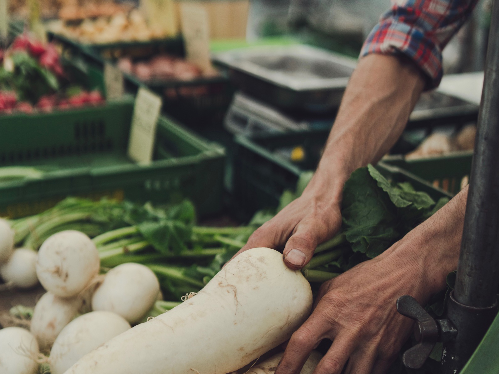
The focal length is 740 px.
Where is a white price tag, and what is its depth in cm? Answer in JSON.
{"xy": [144, 126], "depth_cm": 163.5}
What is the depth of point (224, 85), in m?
1.945
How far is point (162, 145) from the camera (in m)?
1.673
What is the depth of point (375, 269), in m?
1.023
